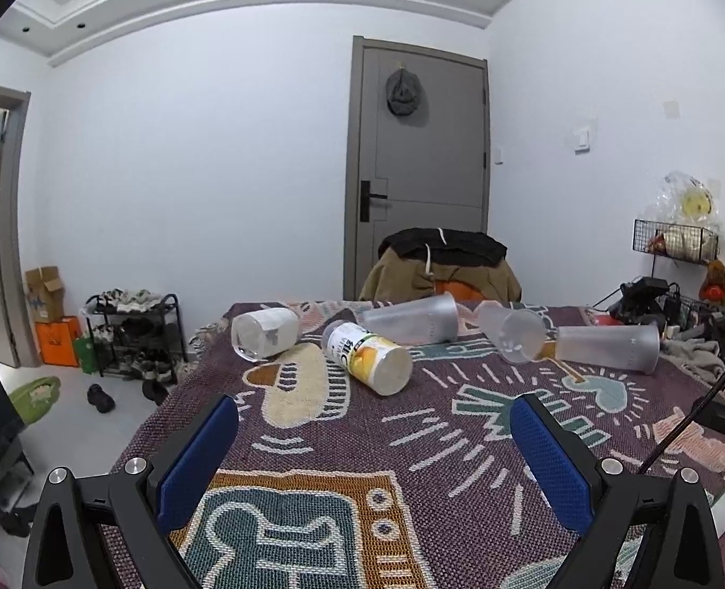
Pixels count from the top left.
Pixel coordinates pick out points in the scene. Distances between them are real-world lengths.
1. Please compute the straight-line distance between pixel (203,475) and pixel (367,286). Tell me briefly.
Roughly 3.8 feet in a straight line.
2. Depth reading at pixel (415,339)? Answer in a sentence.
Its depth is about 1.7 feet.
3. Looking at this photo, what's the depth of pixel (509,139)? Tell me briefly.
About 5.2 feet from the camera.
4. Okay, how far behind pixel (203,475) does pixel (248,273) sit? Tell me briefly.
5.6 feet, approximately.
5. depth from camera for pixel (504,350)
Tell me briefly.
Around 1.5 feet.
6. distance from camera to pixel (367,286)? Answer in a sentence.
It's roughly 4.1 feet from the lens.
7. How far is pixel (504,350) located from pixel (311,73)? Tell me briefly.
Around 6.0 feet.
